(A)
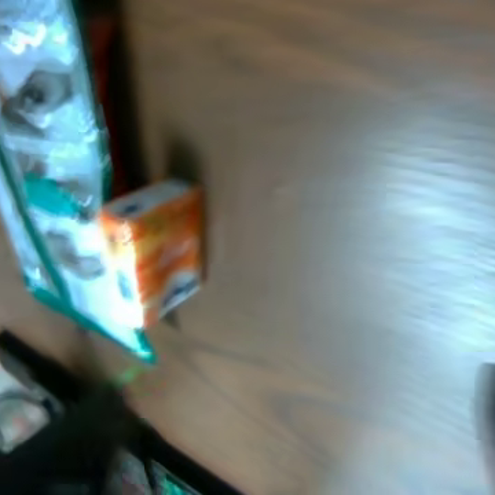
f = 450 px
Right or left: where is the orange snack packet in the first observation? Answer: left
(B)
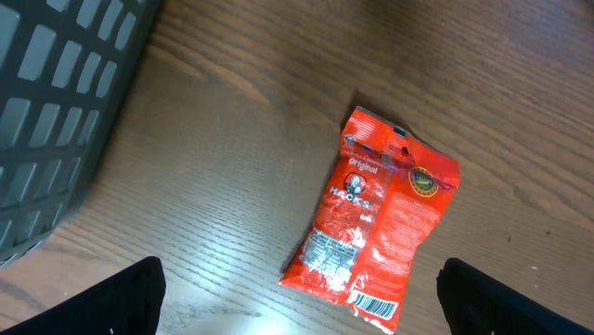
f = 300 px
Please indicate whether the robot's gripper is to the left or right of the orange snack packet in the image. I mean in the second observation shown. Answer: left
